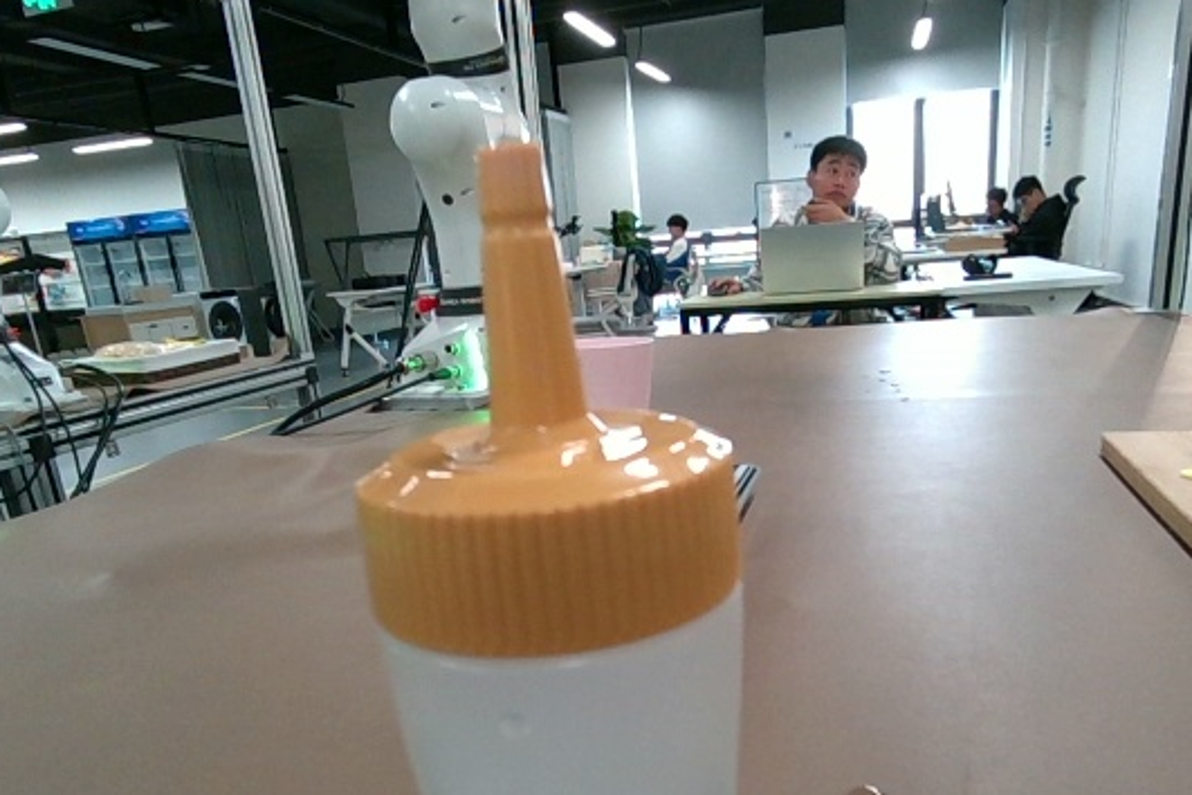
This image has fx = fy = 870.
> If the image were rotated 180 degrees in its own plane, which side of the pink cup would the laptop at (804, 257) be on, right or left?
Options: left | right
left
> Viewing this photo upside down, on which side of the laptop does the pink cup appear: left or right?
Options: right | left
right
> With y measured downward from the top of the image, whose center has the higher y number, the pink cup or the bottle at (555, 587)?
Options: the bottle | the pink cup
the bottle
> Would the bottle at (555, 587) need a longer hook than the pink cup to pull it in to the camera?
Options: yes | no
no
